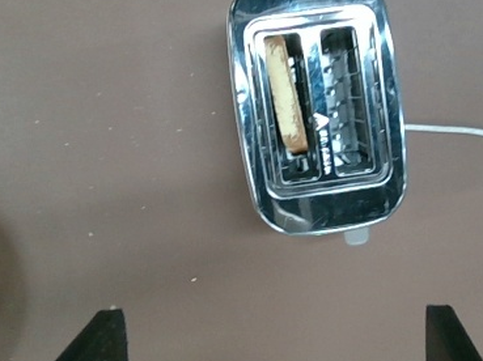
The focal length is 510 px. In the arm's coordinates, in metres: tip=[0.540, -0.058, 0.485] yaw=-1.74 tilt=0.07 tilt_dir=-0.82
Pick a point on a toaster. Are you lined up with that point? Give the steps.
Toaster: at (312, 54)
Spot straight below the gripper: (282, 175)
Offset right in the picture ≈ 0.028 m
Offset up in the picture ≈ 0.112 m
Picture right, in the arm's axes = (cos(yaw), sin(yaw)) = (cos(-1.74), sin(-1.74)) = (-0.168, -0.986)
Picture up, in the arm's axes = (-sin(yaw), cos(yaw)) = (0.986, -0.168)
Move = offset right · picture right + offset up · picture up = 0.028 · (-0.168, -0.986) + 0.112 · (0.986, -0.168) = (0.106, -0.046) m
Target = tip + move = (0.540, -0.058) + (0.106, -0.046) = (0.646, -0.104) m
Length of the move = √(0.106² + (-0.046)²) = 0.116 m
Lined up (within 0.02 m)? 0.116 ≥ 0.02, so no
